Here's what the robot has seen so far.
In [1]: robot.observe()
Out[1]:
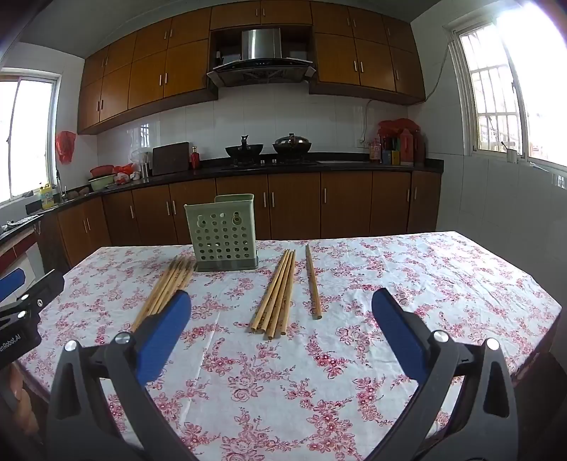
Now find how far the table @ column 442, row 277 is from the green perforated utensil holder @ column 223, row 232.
Approximately 45.4 cm
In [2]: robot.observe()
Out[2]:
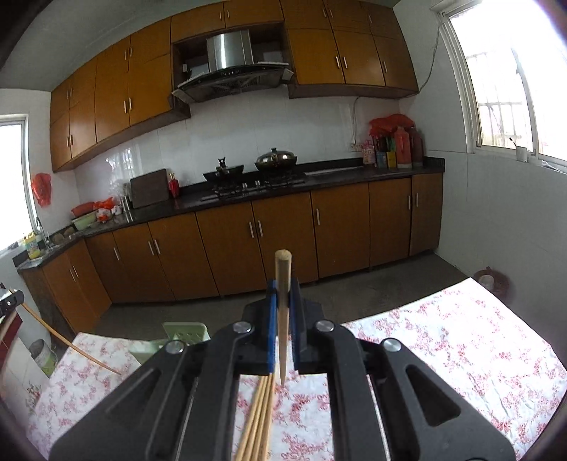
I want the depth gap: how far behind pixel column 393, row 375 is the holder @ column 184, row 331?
Approximately 23.9 cm
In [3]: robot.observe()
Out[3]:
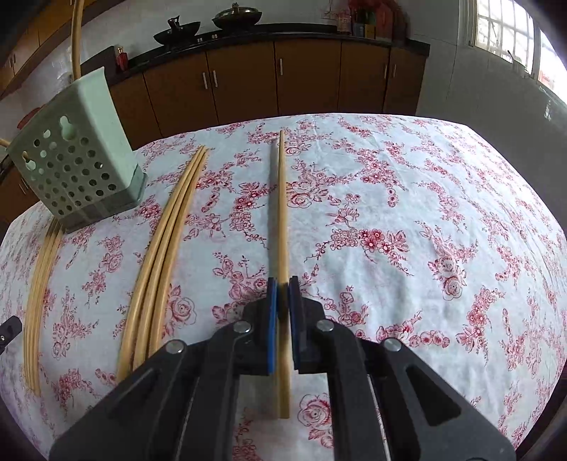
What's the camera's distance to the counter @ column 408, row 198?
Approximately 18.0 cm
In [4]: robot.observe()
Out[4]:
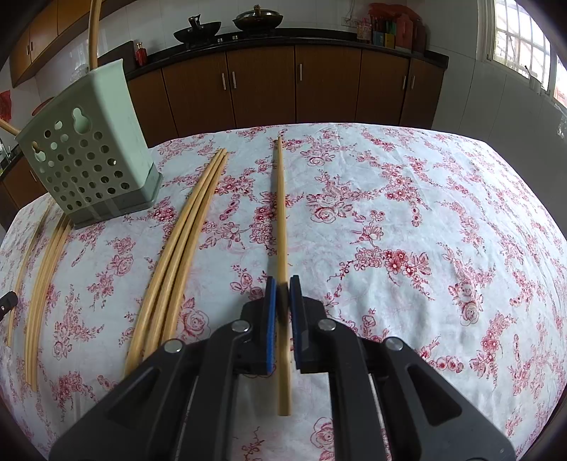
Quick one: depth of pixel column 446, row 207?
Approximately 17.5 cm
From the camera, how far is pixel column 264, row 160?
Approximately 22.4 cm
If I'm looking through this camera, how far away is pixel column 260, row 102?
Approximately 112.8 cm
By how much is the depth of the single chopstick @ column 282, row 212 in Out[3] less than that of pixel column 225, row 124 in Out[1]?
169.6 cm
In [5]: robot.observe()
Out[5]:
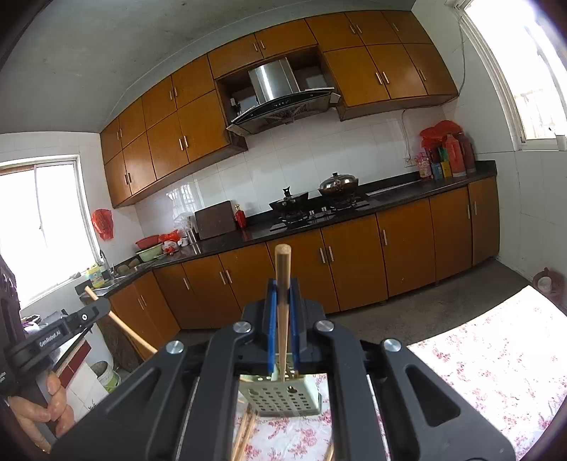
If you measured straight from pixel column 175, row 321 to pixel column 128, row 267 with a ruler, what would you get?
Approximately 79.5 cm
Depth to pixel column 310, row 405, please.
Approximately 30.2 cm
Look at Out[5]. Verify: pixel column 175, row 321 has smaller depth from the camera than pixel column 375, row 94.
Nope
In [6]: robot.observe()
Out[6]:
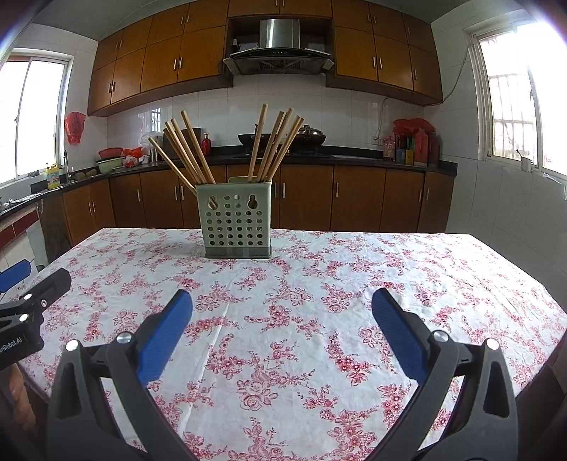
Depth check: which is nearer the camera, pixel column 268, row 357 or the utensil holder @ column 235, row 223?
Pixel column 268, row 357
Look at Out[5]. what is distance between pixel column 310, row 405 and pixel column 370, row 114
Approximately 203.0 cm
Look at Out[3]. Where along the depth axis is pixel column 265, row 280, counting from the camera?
Approximately 13.5 cm
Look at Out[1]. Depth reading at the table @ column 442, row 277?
Approximately 35.2 cm
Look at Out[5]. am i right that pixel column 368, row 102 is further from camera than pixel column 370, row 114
Nope
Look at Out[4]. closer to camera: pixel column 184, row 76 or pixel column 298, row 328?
Pixel column 298, row 328
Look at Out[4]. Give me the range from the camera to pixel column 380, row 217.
Approximately 16.8 cm
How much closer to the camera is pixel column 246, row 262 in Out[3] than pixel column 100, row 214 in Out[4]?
2.7 cm
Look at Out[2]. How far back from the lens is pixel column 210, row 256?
Approximately 144.1 cm
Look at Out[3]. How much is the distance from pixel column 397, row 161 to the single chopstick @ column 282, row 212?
Approximately 15.8 cm
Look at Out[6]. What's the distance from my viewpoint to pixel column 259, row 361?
Approximately 19.5 cm
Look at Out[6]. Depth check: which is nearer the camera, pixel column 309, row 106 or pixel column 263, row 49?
Pixel column 263, row 49
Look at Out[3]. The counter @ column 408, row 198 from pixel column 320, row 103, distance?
Approximately 133.9 cm
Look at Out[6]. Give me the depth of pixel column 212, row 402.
Approximately 14.4 cm
